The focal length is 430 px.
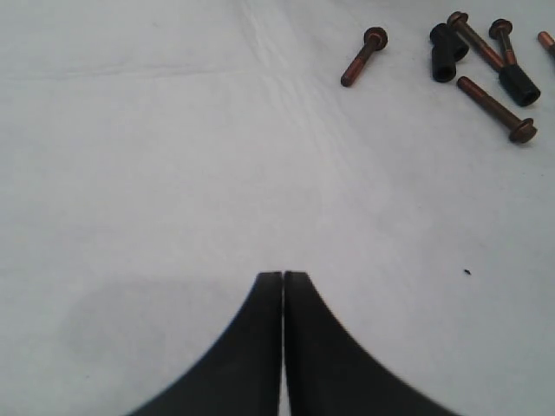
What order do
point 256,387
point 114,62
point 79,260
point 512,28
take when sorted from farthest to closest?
point 512,28 > point 114,62 > point 79,260 > point 256,387

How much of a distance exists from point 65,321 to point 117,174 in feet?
0.273

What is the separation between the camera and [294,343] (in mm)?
88

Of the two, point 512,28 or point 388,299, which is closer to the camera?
point 388,299

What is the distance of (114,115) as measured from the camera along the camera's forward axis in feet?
0.870

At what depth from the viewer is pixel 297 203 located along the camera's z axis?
252mm

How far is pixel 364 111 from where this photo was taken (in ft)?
1.032

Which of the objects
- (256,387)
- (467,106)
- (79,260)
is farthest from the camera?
(467,106)

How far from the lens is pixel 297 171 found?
26.7 centimetres

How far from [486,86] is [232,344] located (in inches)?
14.19

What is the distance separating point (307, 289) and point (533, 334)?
18.8cm

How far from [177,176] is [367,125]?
0.140 m

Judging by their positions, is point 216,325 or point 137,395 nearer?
point 137,395

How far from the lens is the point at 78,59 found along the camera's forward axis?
0.288 meters

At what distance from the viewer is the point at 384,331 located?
21.4 cm

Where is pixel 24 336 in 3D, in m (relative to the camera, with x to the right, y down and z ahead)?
(-0.107, 0.062, 0.183)

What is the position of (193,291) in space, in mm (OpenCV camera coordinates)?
(-41, 50, 208)

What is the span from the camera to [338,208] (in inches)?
10.05

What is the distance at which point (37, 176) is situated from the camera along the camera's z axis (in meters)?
0.230

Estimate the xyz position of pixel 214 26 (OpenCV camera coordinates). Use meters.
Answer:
(-0.050, -0.129, 0.341)

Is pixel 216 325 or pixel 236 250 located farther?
pixel 236 250

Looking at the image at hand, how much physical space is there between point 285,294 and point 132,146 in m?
0.183

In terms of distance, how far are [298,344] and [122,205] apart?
0.172 meters
